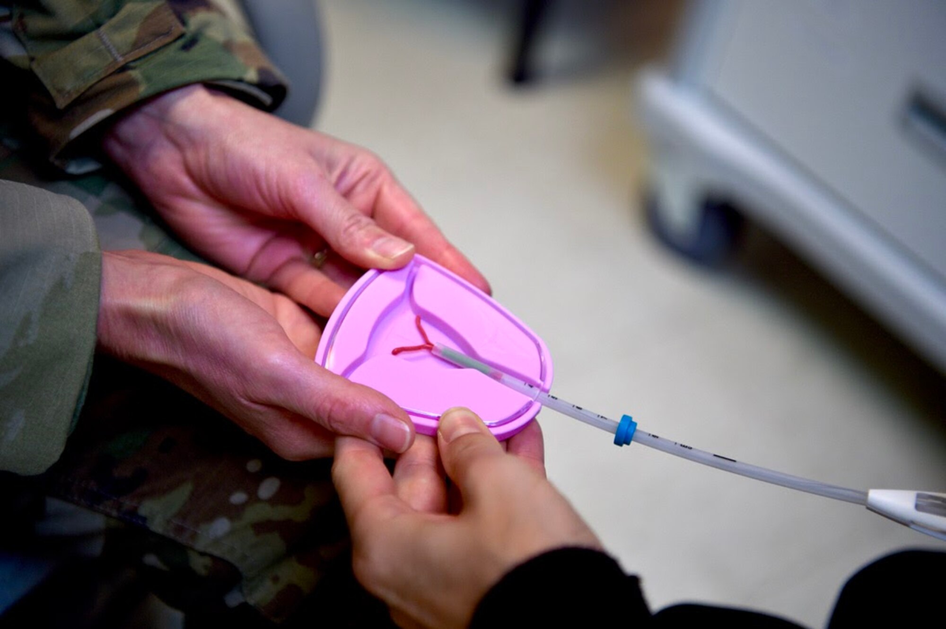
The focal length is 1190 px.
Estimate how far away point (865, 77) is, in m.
0.998
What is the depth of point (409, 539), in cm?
62.1
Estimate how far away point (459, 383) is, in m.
0.730
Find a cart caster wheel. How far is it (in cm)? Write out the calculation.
Position in the image: (699, 231)
Edges: (647, 220), (738, 237)
Apparent size = sqrt((738 - 647)**2 + (237 - 220)**2) = 93 px
True size ~ 10.0 cm
Depth = focal length * true size / apparent size = 1190 * 10.0 / 93 = 128.0 cm
